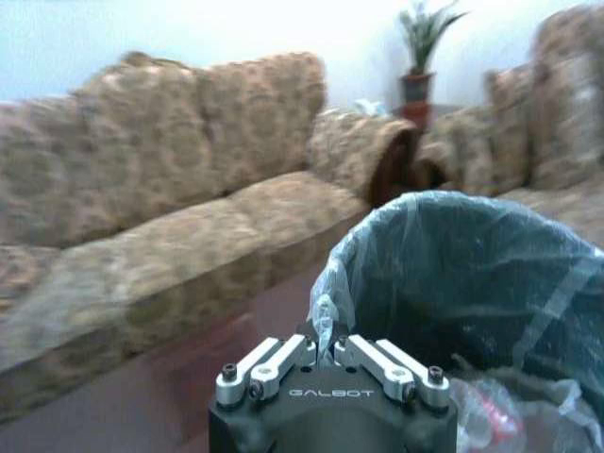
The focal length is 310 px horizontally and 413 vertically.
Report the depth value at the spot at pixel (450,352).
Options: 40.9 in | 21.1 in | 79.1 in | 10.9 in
10.9 in

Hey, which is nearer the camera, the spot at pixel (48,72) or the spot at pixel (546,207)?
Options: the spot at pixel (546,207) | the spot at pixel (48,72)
the spot at pixel (546,207)

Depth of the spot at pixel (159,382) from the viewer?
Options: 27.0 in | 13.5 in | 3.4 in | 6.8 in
27.0 in

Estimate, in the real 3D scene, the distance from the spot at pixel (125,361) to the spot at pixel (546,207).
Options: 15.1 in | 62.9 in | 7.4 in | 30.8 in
62.9 in

